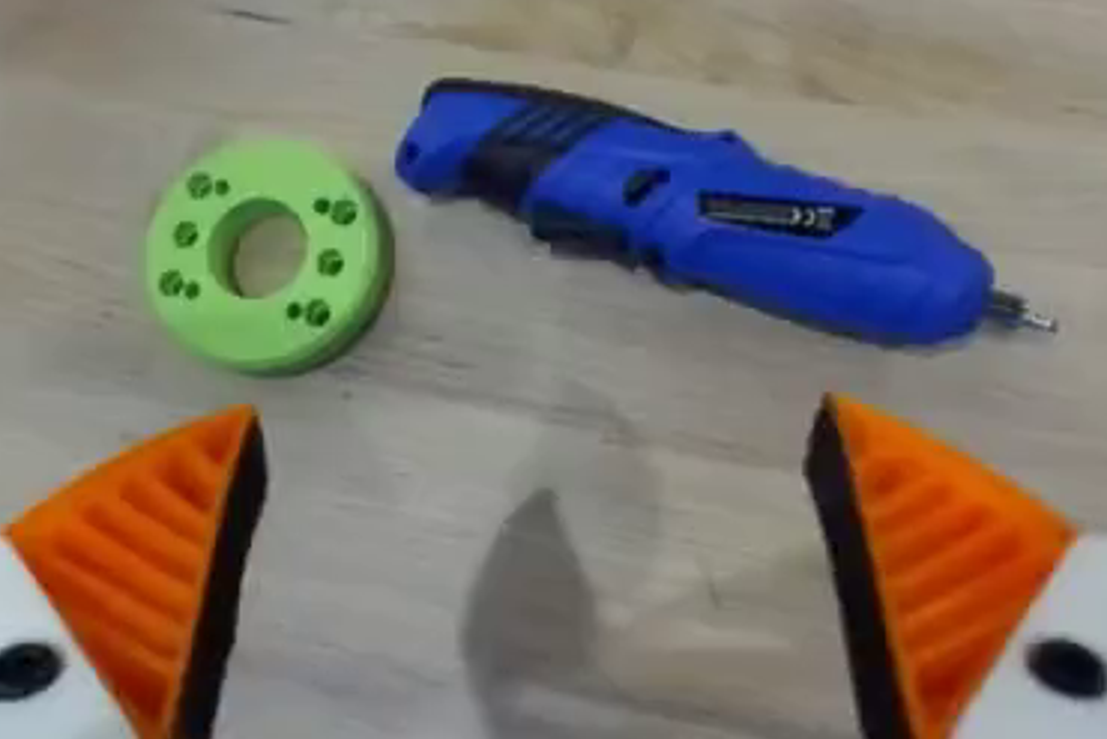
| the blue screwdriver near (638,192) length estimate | 219 mm |
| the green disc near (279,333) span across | 92 mm |
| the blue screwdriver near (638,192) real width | 48 mm |
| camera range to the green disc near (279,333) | 392 mm |
